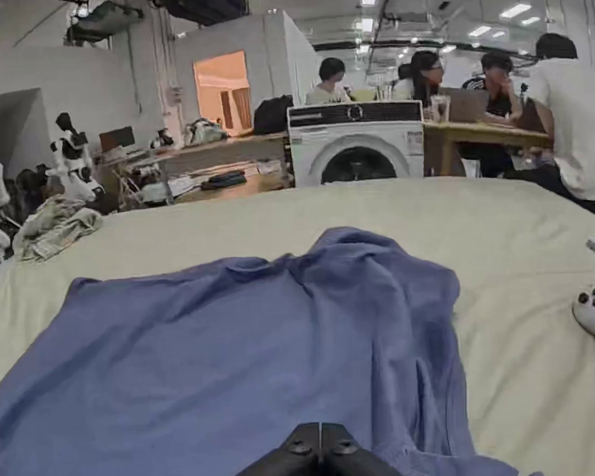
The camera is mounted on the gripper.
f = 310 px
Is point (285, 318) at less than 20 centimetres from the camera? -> No
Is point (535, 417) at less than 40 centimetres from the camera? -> Yes
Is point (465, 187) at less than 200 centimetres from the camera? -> Yes
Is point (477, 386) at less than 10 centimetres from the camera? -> No
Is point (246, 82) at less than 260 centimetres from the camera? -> No
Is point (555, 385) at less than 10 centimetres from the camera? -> No
